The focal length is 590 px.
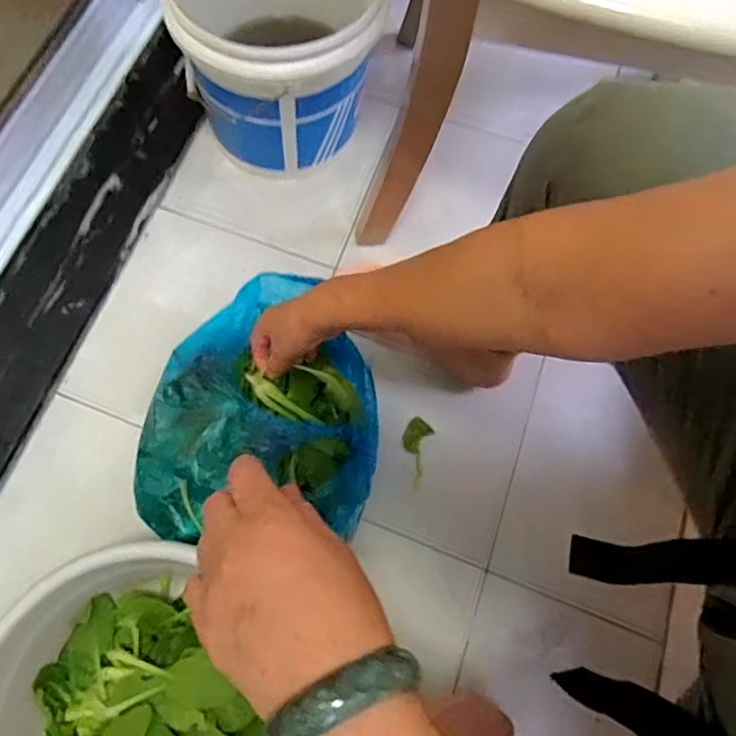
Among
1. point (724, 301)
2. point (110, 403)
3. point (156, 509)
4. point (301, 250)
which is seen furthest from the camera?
point (301, 250)

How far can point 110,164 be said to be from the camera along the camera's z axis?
791 millimetres

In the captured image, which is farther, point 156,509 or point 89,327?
point 89,327

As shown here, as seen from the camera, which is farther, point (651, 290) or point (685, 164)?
point (685, 164)

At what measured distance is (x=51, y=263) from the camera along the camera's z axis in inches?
28.89

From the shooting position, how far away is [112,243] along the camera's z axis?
74.8 cm

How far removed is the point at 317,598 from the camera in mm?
247

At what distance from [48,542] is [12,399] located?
18.0cm

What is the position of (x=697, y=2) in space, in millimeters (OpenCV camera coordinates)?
(475, -534, 874)

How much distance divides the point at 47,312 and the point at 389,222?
468mm

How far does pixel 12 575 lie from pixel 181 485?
246 millimetres

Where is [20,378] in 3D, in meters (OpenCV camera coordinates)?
(-0.437, 0.013, 0.697)

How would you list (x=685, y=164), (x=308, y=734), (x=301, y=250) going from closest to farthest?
(x=308, y=734) → (x=685, y=164) → (x=301, y=250)

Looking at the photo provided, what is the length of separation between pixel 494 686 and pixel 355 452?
11.36 inches

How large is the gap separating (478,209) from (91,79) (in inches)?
23.04

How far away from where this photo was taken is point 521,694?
67.3cm

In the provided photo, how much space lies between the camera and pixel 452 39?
640 millimetres

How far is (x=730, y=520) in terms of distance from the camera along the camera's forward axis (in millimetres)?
426

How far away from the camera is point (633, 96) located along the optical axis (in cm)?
35.3

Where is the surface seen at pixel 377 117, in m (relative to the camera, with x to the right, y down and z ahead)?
(0.012, -0.373, 0.851)

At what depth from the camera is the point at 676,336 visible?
30.3 cm

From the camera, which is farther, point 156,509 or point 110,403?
point 110,403

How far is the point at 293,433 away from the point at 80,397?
29.9 centimetres
